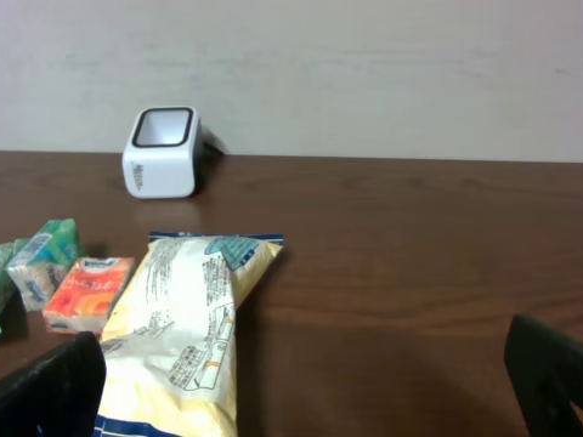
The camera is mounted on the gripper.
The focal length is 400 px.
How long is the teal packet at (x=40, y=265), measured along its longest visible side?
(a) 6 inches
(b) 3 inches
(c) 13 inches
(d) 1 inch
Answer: b
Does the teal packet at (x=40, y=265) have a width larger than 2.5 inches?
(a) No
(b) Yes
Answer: a
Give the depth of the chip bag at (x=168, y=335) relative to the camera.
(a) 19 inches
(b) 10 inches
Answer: b
